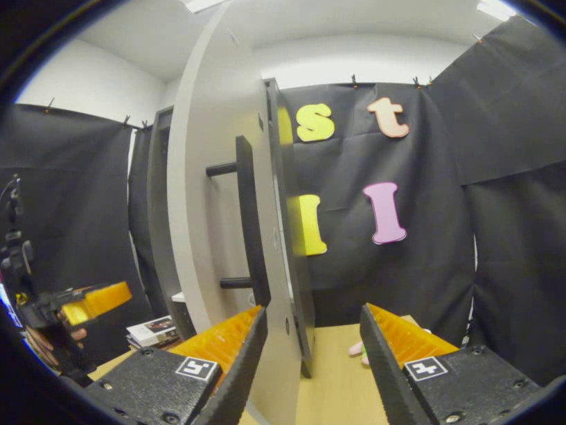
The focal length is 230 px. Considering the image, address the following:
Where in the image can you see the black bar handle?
(244, 218)

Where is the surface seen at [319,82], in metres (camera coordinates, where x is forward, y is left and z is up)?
(1.138, -0.192, 0.914)

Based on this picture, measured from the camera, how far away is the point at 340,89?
3.546 feet

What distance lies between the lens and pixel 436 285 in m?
0.848

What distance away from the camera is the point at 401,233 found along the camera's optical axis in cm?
89.3

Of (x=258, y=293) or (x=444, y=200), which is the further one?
(x=444, y=200)

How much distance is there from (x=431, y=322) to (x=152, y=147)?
4.928 ft

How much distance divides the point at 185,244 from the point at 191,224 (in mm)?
14

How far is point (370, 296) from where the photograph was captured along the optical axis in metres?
0.938

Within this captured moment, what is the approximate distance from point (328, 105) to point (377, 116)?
0.924ft

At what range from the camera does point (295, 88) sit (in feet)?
3.760

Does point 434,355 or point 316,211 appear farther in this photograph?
point 316,211

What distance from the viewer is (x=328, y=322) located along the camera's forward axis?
0.983 m

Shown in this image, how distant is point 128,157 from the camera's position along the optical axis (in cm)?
118.1

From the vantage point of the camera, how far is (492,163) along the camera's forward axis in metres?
0.589

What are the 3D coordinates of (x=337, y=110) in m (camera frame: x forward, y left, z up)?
(1.070, -0.278, 0.635)

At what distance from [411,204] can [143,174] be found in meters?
1.544

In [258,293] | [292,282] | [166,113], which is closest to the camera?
[258,293]
